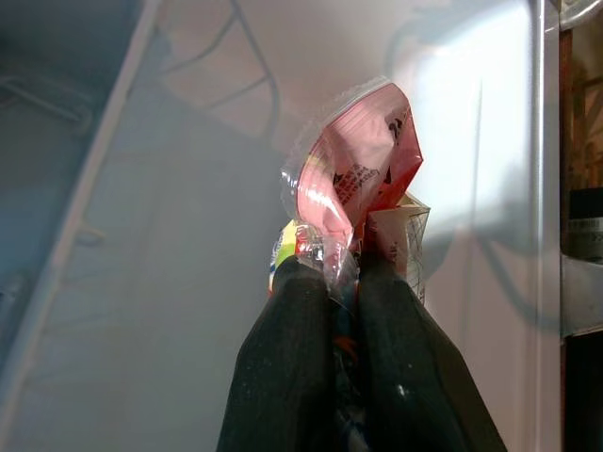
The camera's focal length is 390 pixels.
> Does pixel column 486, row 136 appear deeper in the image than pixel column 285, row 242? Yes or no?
Yes.
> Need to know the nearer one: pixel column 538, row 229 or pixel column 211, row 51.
I'd say pixel column 538, row 229.
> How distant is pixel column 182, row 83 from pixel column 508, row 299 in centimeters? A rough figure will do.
~26 cm
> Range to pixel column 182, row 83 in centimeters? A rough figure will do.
It's 28 cm away.
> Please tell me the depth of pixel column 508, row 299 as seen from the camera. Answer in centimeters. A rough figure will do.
That's 19 cm.
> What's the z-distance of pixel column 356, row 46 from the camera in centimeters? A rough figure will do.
Pixel column 356, row 46 sits about 27 cm away.
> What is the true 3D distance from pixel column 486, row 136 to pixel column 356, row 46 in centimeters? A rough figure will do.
Approximately 11 cm.
